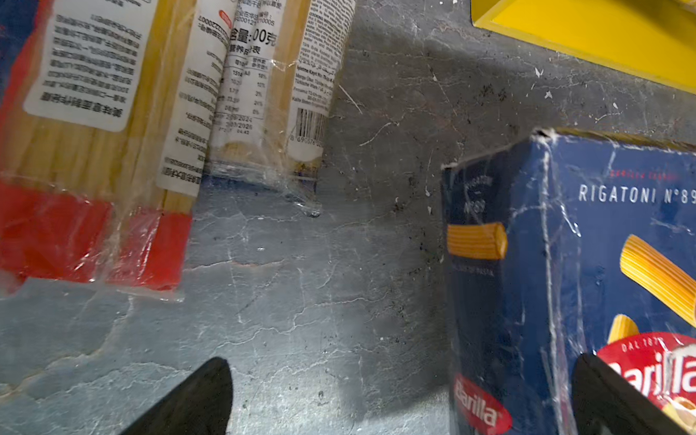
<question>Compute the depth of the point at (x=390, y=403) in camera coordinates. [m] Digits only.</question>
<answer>0.265</answer>
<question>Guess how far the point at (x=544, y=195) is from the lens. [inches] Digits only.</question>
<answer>4.6</answer>
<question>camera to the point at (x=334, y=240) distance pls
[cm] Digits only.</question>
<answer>25.5</answer>
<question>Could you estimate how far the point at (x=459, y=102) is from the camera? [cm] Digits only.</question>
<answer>29.1</answer>
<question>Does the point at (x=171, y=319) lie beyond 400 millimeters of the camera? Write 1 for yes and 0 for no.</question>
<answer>0</answer>
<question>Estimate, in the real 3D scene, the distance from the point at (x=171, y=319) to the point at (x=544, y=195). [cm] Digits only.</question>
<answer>21.3</answer>
